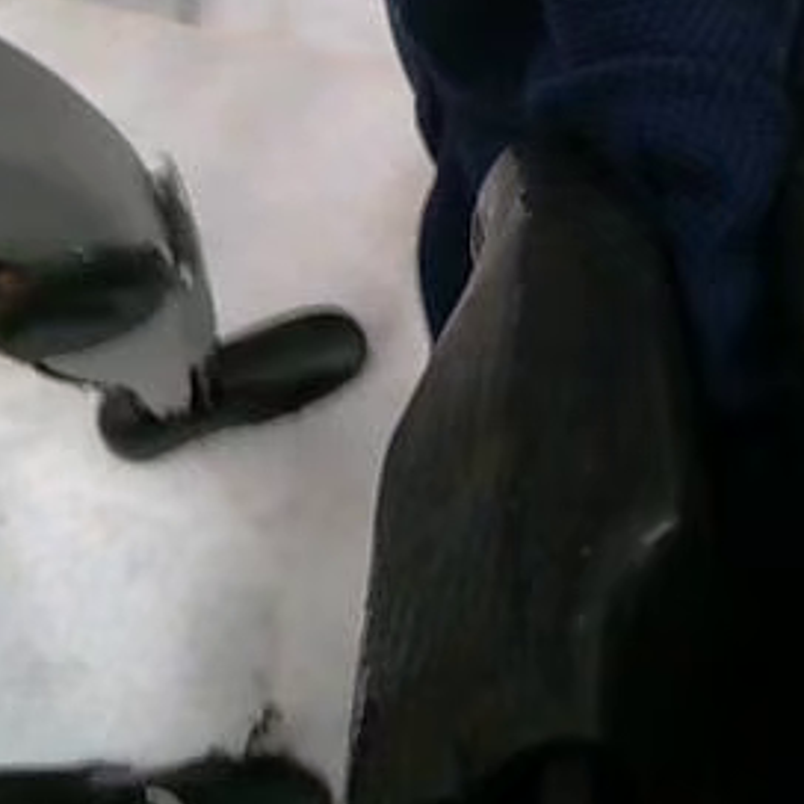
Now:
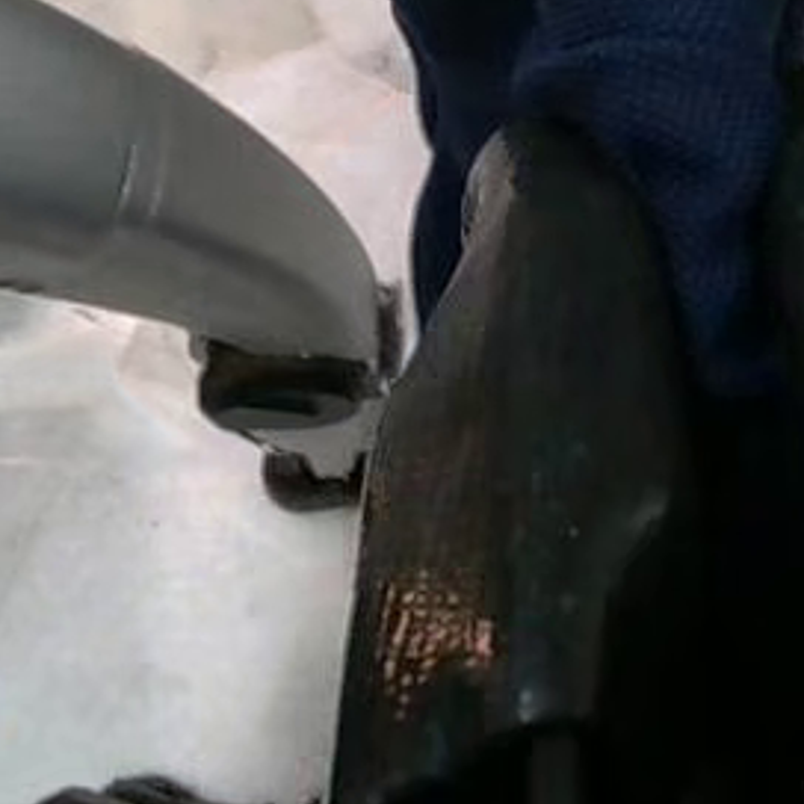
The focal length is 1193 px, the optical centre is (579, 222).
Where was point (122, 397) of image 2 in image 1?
out of view
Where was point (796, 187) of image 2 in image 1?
on the gripper
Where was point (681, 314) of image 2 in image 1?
on the gripper
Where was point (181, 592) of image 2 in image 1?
[53, 577]
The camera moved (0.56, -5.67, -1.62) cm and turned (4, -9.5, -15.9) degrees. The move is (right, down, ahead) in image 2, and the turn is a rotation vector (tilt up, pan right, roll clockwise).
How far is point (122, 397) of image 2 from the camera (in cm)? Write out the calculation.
In image 1: out of view, so can't triangulate
Depth by eye ≈ 90.3 cm
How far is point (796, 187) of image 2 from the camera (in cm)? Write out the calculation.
In image 1: it moves with the camera, so can't triangulate
Depth by eye ≈ 6.7 cm
